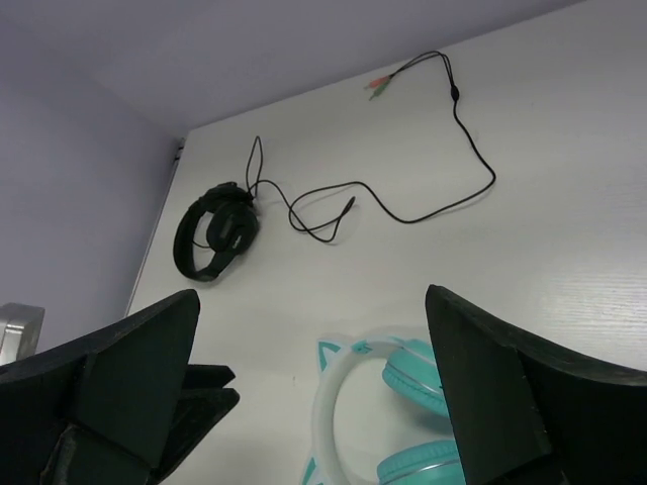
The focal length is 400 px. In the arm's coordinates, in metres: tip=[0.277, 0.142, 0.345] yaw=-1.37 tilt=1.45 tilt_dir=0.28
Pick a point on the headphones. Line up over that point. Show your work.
Headphones: pixel (416, 380)
Going straight down, the gripper lands at: (502, 411)
Gap right in the picture ~ -0.054 m
Gap up in the picture ~ 0.021 m
Picture right, in the arm's axes = (cos(yaw), sin(yaw)) = (cos(-1.37), sin(-1.37)) = (0.199, -0.980)
Picture up, in the arm's axes = (-sin(yaw), cos(yaw)) = (0.980, 0.199)
Move = gap right * picture right + gap up * picture up = -0.054 * (0.199, -0.980) + 0.021 * (0.980, 0.199) = (0.010, 0.057) m
New position = tip + move = (0.277, 0.142) + (0.010, 0.057) = (0.287, 0.199) m
Distance to move = sqrt(0.010**2 + 0.057**2) = 0.058 m
Lined up before the move (within 0.02 m)? 0.058 >= 0.02, so no
